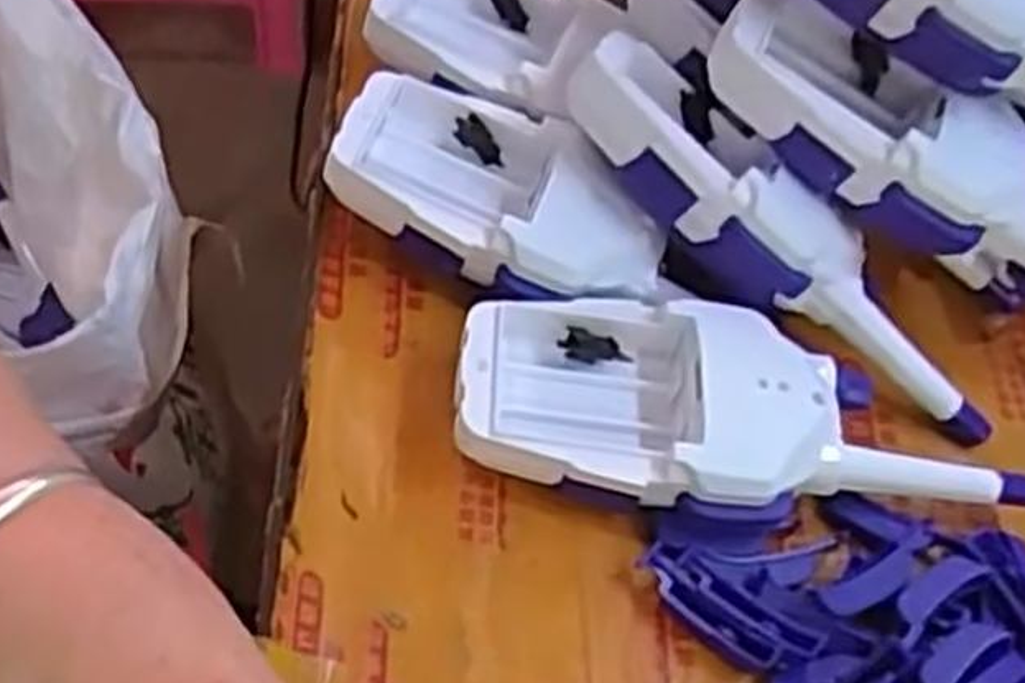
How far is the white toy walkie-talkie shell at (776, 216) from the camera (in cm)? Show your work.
Opposite edges: (579, 62), (978, 443)
Actual size: about 17.3 cm
Apparent size = sqrt((978 - 579)^2 + (443 - 62)^2) = 552 px
Focal length: about 1270 px
Distance = focal length * actual size / apparent size = 1270 * 17.3 / 552 = 39.8 cm
